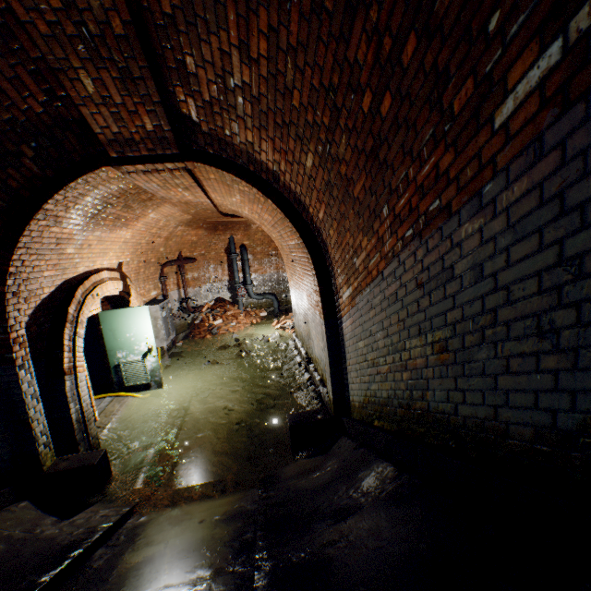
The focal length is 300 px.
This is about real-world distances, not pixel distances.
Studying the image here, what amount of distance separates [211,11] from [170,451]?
6286 mm

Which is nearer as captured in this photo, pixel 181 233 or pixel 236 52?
pixel 236 52

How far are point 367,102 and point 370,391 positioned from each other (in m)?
2.92

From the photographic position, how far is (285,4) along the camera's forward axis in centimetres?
209

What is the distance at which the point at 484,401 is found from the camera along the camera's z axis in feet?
5.59

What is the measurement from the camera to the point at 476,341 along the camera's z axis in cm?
170

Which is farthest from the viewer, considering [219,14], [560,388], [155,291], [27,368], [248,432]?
[155,291]

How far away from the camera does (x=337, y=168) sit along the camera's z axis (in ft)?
9.55

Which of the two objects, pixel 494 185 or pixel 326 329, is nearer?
pixel 494 185

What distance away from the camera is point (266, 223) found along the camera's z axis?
290 inches

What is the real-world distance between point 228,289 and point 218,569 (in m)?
11.7

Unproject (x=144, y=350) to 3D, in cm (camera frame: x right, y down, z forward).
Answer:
(-363, 132, 711)

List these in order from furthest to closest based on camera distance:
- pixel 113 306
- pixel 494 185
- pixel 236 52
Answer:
pixel 113 306 → pixel 236 52 → pixel 494 185

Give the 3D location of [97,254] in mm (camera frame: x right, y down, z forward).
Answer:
(-3988, -827, 5949)

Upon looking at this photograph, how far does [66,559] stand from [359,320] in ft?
11.8

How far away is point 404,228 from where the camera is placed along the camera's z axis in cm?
223

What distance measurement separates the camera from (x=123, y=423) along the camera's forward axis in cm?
611

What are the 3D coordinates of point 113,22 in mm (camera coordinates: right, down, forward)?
(-1462, -2188, 2369)

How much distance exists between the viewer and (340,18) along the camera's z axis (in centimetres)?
195

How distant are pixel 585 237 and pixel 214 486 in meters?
4.91

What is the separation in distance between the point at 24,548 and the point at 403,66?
5.25 meters

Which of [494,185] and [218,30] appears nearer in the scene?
[494,185]

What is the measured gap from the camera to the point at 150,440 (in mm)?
5770
